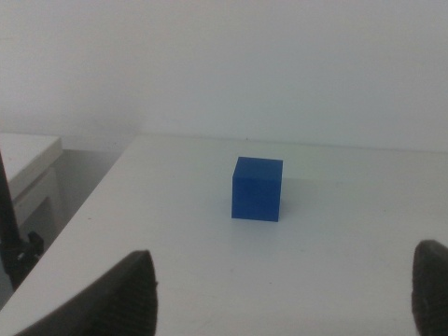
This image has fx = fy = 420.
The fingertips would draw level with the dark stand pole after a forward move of twenty-nine centimetres.
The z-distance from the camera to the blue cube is forty-five centimetres.
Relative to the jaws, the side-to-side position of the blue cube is two centimetres to the left.
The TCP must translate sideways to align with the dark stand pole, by twenty-eight centimetres to the left.
